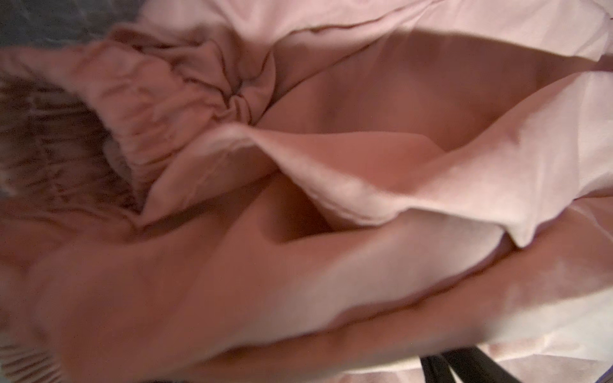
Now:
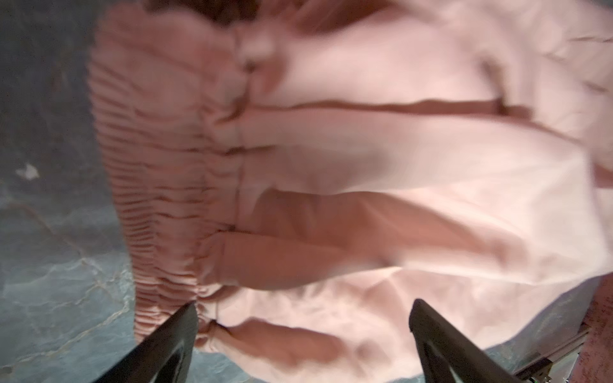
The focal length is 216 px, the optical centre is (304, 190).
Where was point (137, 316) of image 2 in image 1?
out of view
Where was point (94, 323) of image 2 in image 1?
out of view
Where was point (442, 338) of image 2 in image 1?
on the gripper
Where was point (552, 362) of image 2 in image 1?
out of view
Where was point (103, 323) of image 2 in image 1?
out of view
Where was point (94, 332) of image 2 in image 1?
out of view
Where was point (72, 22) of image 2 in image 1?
out of view
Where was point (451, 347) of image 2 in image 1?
on the gripper
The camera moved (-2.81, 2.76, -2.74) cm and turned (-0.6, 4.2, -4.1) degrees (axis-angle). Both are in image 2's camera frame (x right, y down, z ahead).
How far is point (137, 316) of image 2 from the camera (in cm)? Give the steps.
Same point in image 1: out of view, so can't triangulate
Estimated depth ≈ 10.6 cm
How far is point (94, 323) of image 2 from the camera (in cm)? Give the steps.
Same point in image 1: out of view, so can't triangulate
Estimated depth ≈ 11.5 cm
